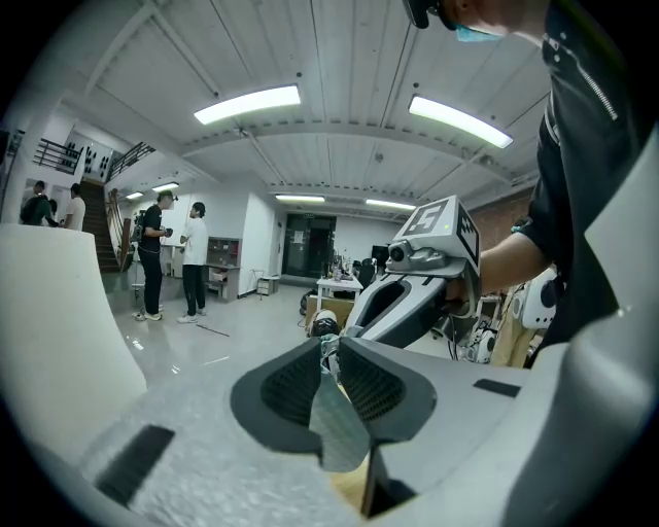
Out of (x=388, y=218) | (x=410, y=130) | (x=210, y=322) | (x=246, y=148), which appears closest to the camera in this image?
(x=410, y=130)

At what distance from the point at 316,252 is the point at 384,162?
328.4 centimetres

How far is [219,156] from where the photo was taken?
95.04 inches

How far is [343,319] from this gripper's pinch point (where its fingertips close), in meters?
2.171

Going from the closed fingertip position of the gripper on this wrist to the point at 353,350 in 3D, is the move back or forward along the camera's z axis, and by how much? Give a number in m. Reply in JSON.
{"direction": "back", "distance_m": 0.022}

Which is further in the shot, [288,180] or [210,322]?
[288,180]

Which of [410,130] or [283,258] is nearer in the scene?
[410,130]

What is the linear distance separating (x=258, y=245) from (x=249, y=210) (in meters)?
0.941

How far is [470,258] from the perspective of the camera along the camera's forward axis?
0.114 metres

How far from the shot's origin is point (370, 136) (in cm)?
167.7

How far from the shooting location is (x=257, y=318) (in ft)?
7.817

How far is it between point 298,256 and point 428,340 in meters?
4.189

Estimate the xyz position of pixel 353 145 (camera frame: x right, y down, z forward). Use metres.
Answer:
(0.392, -1.894, 2.163)

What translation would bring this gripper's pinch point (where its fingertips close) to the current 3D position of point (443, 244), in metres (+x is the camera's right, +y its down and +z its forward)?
(0.099, -0.070, 0.017)

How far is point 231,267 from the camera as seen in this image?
2913 millimetres

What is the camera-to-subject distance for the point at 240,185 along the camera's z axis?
123.45 inches

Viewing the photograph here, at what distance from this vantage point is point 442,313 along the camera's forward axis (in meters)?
0.129

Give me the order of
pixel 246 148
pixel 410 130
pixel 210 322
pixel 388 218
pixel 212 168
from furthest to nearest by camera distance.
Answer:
pixel 388 218, pixel 212 168, pixel 246 148, pixel 210 322, pixel 410 130

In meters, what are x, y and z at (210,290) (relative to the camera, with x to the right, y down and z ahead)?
(-2.839, 0.687, 3.158)

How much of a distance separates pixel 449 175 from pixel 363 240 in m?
3.076

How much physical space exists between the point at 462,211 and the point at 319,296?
80.44 inches

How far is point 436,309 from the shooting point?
12.3cm

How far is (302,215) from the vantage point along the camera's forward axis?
5025 mm

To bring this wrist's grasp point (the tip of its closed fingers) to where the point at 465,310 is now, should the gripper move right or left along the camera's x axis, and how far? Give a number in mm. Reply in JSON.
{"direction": "right", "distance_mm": 127}

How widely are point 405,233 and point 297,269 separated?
16.406ft

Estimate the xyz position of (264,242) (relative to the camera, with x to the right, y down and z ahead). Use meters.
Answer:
(-1.788, -0.541, 4.049)

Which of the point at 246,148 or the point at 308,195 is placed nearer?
the point at 246,148
